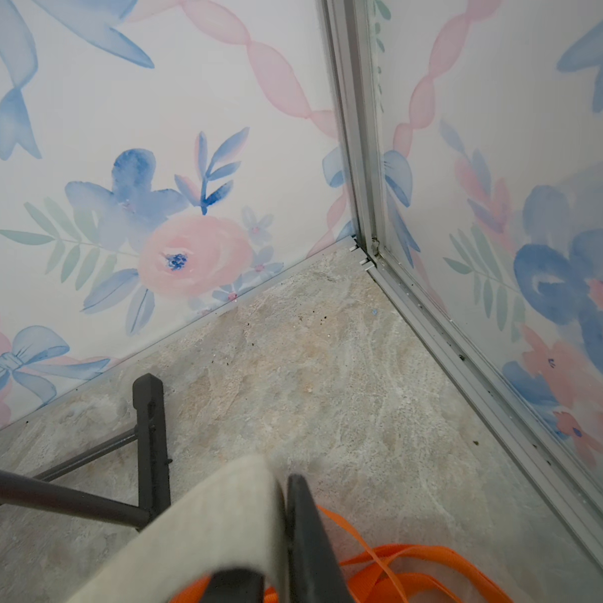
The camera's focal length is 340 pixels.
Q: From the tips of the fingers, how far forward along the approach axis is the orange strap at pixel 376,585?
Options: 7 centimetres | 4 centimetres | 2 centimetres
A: 7 centimetres
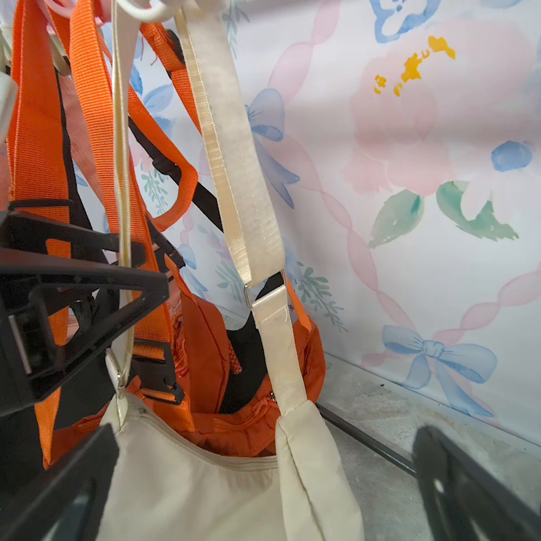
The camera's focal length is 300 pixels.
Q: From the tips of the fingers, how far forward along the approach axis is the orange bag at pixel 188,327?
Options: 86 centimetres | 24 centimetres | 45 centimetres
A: 24 centimetres
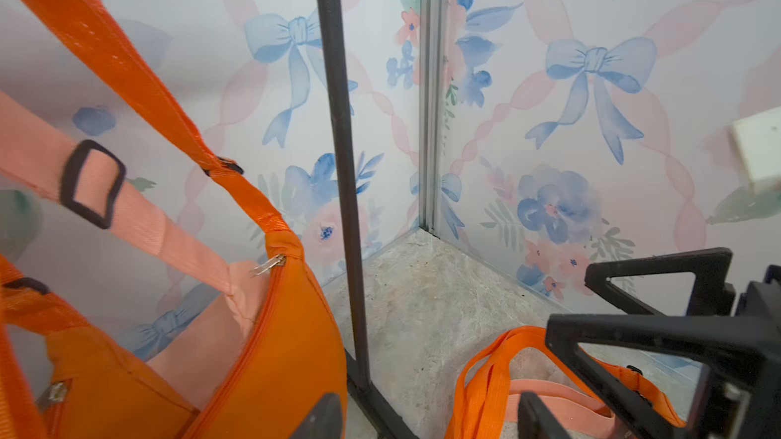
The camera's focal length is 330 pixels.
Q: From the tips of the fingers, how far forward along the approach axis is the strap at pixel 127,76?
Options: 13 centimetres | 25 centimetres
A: 13 centimetres
